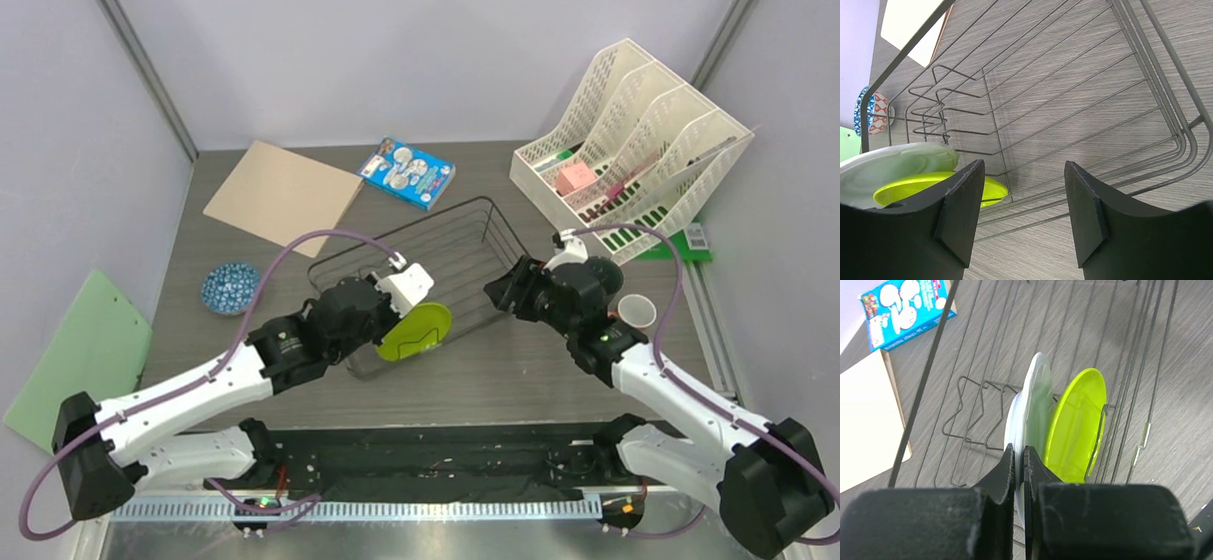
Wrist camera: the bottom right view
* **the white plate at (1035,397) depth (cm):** 19
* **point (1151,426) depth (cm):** 29
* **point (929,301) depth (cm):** 43
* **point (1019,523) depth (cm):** 33
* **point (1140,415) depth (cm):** 30
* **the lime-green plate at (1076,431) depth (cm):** 25
